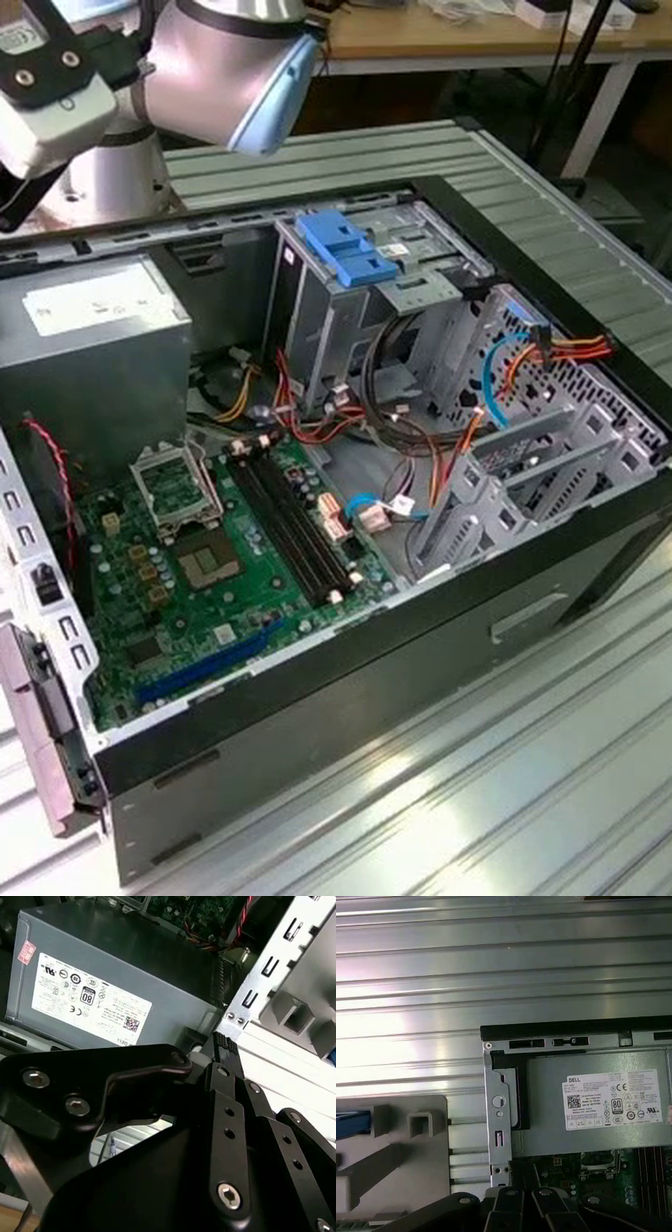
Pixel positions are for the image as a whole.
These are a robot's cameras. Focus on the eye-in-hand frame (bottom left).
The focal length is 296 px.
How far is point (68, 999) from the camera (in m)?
0.203
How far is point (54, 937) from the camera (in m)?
0.181
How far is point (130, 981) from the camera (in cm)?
19.4
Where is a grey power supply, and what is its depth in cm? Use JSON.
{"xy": [112, 976], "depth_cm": 19.3}
